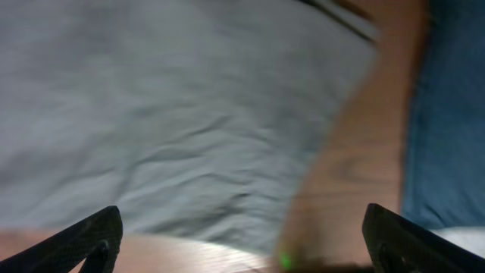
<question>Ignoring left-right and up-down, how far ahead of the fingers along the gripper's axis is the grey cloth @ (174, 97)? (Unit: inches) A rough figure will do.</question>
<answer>7</answer>
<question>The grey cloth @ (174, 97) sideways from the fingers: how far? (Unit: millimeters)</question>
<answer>69 left</answer>
